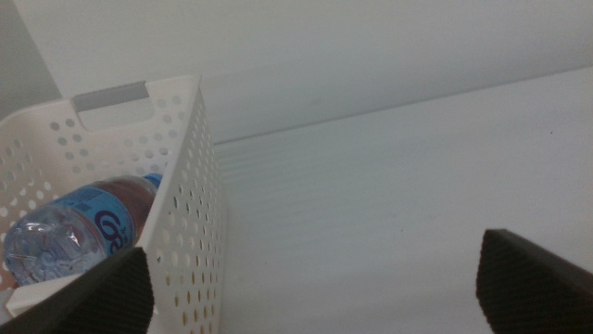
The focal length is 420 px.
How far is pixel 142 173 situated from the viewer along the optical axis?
0.436 meters

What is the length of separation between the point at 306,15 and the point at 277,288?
1.138 feet

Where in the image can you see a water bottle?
(69, 233)

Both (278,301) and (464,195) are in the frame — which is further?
(464,195)

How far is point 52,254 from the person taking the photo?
0.292 meters

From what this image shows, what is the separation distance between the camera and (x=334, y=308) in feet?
1.089

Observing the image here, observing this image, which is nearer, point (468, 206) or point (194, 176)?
point (194, 176)

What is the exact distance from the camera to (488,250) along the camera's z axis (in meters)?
0.113

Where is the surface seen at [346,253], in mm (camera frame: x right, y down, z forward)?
(41, 76, 374)

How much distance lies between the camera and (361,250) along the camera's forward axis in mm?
373

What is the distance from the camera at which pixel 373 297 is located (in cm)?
33.2

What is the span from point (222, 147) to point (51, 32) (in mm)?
250

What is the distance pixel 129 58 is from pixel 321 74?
254mm

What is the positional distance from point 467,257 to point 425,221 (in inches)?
2.11

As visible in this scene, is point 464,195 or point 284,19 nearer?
point 464,195

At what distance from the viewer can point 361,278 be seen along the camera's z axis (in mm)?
349

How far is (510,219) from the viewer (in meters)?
0.365

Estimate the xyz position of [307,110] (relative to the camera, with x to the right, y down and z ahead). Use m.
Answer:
(0.009, -0.085, 0.613)
